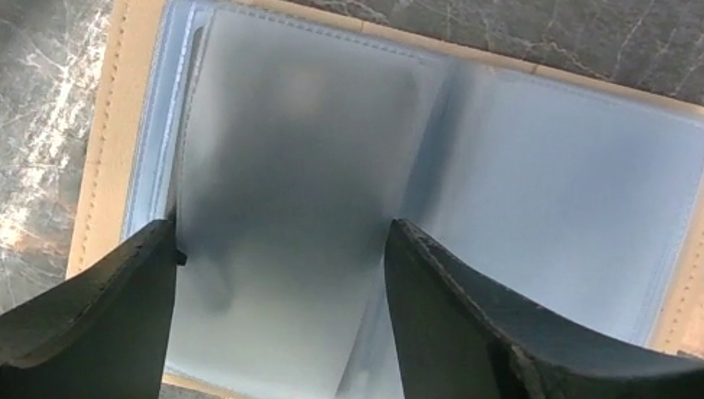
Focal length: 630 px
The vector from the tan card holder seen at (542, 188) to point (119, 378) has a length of 0.109 m.
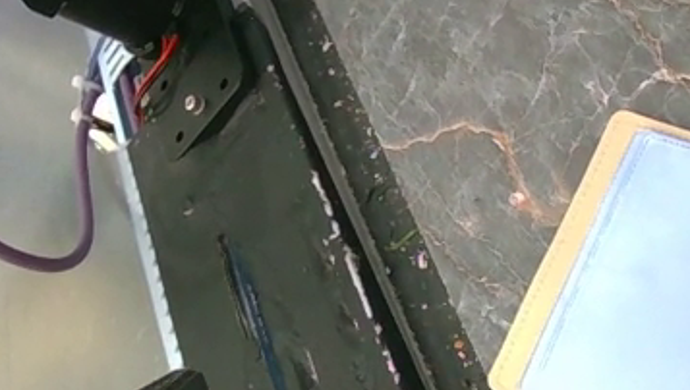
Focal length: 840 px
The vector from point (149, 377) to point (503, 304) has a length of 0.220 m.
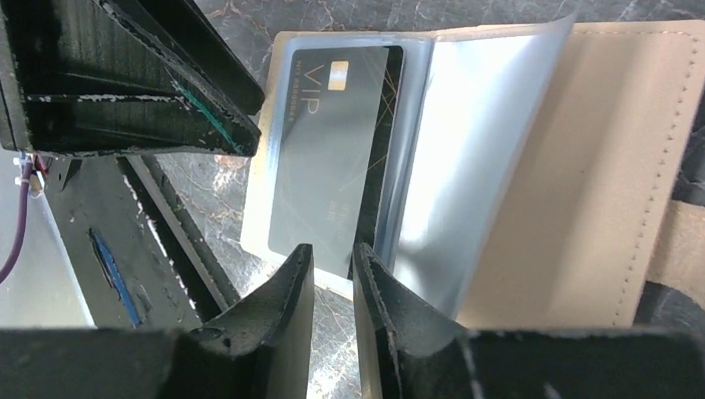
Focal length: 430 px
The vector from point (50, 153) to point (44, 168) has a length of 0.303 m.
